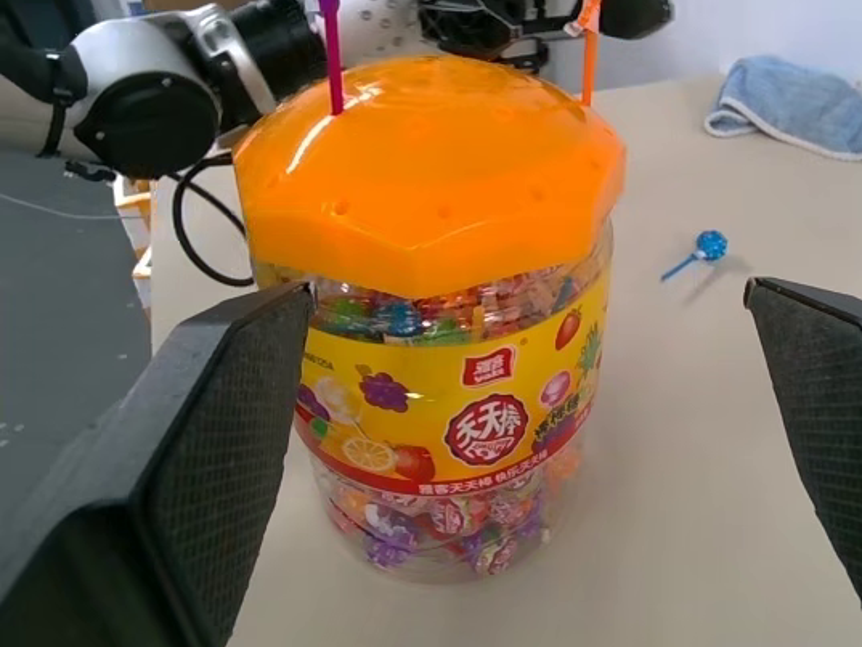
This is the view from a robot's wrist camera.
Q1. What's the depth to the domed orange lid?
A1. roughly 0.191m

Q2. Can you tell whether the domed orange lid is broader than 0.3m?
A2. no

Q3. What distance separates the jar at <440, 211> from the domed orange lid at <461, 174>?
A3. roughly 0.014m

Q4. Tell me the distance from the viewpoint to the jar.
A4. roughly 0.185m

